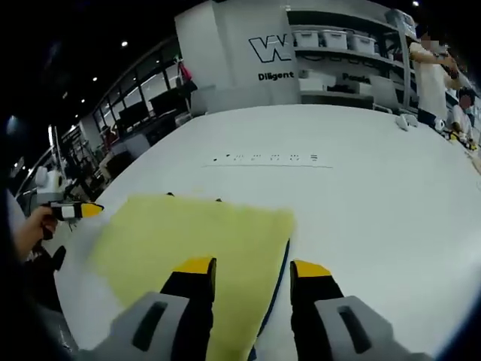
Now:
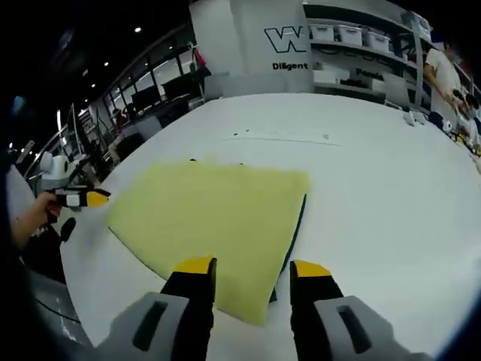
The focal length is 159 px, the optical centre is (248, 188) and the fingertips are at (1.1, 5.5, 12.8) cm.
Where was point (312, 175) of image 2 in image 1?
[297, 209]
